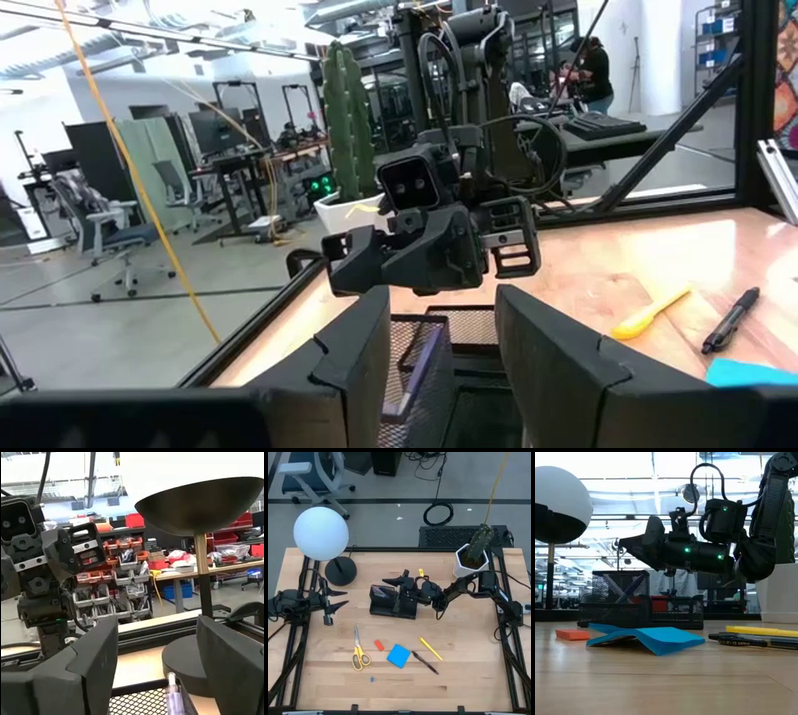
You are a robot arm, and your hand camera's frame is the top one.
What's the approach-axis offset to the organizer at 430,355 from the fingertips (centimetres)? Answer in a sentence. Ignoring sideways offset, the organizer at 430,355 is ahead of the fingertips along the gripper's axis by 13.7 centimetres.
